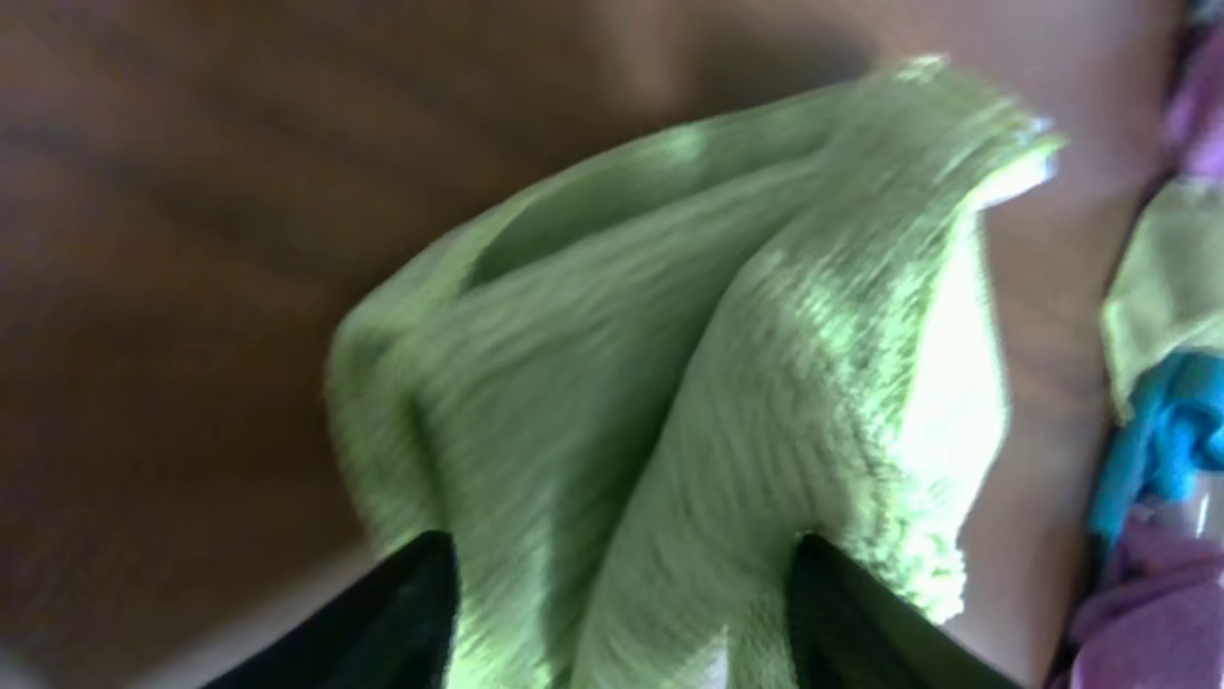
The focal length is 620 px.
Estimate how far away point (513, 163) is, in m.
0.112
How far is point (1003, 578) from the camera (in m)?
0.305
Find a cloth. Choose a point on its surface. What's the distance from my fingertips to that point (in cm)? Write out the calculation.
Where the fingertips would meet: at (610, 565), depth ≈ 9.5 cm
Cloth: at (670, 376), depth ≈ 10.6 cm
Ahead = object depth - fingertip depth = 10.6 - 9.5 = 1.1 cm
Right of the fingertips ≈ 1.0 cm
Down from the fingertips ≈ -2.9 cm
Total distance = sqrt(ahead^2 + right^2 + down^2) = sqrt(1.1^2 + 1.0^2 + (-2.9)^2) = 3.3 cm
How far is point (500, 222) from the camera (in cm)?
10.7
